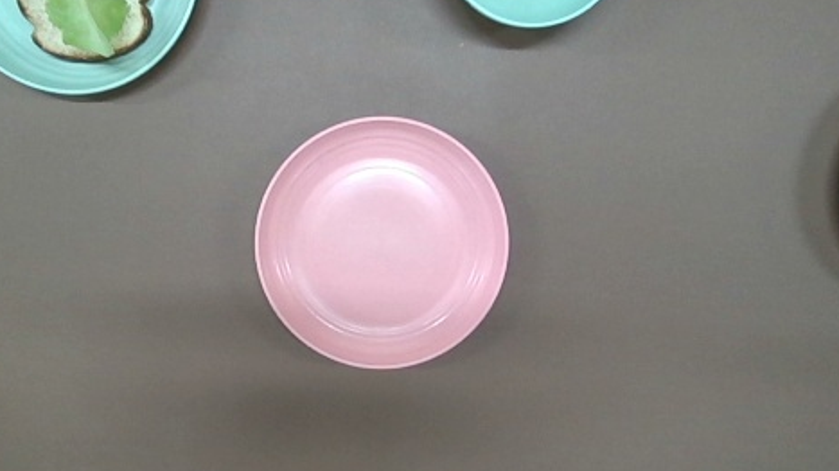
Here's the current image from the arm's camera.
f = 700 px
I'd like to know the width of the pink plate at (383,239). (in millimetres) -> around 199 millimetres
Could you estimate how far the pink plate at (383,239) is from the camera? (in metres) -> around 0.563 metres
